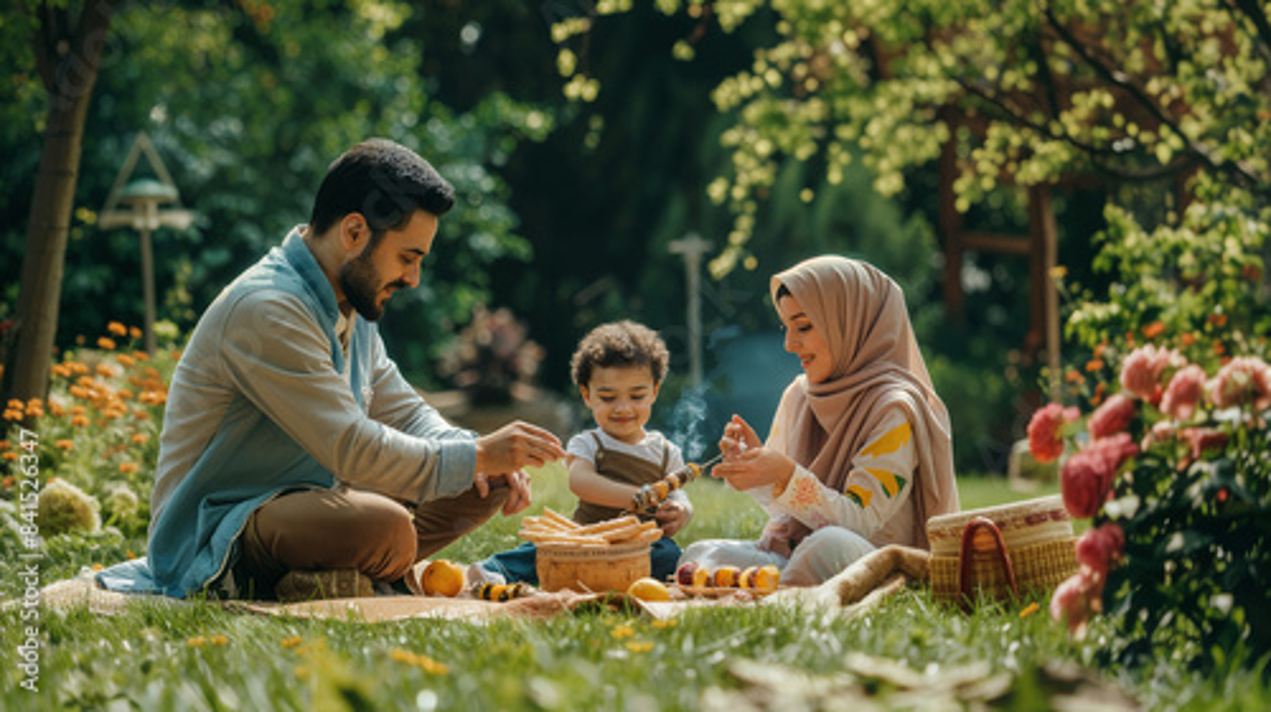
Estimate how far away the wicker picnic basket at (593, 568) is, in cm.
440.2
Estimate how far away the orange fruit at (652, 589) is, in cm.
423.4
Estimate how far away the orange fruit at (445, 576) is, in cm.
471.1
